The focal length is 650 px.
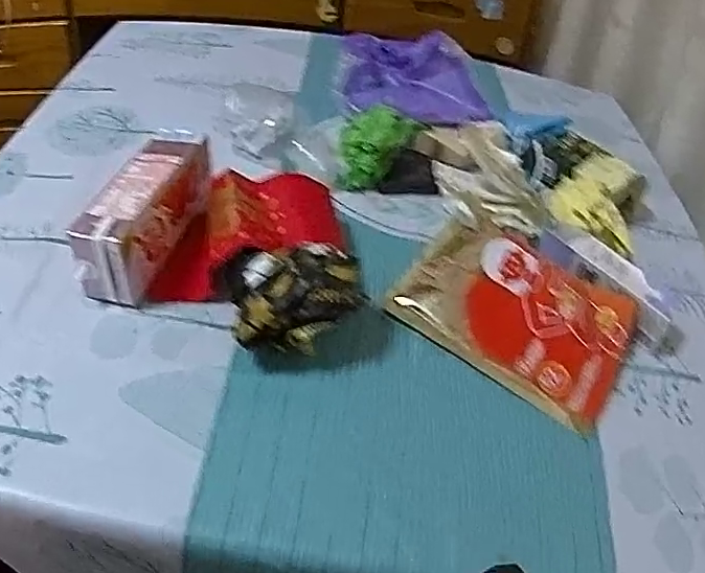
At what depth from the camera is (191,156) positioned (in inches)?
16.62

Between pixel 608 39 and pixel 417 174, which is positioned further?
pixel 608 39

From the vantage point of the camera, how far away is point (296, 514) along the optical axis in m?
0.294

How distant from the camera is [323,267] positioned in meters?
0.346

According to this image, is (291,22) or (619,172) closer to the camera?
(619,172)

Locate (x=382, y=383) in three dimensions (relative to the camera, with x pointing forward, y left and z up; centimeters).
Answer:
(36.5, -1.7, -5.4)

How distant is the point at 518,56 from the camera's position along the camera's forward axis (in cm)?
110.4

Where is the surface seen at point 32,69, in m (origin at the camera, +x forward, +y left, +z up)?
(1.091, 0.584, 0.443)

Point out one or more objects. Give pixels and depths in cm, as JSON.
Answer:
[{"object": "red-and-pink carton", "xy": [139, 218], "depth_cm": 36.3}, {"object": "blue-and-teal cloth", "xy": [395, 509], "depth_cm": 30.7}, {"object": "red-and-gold snack bag", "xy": [528, 322], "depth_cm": 39.9}, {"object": "crumpled black-and-gold wrapper", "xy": [294, 290], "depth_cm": 33.5}]

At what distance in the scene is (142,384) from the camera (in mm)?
334

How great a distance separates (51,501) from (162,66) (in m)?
0.505

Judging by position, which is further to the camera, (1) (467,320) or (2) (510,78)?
(2) (510,78)

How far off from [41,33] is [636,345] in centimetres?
110.2

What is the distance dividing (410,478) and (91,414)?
17.1cm

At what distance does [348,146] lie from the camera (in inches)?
19.42

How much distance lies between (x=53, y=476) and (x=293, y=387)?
137 mm

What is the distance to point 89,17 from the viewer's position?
1035mm

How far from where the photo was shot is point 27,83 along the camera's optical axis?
1112 millimetres
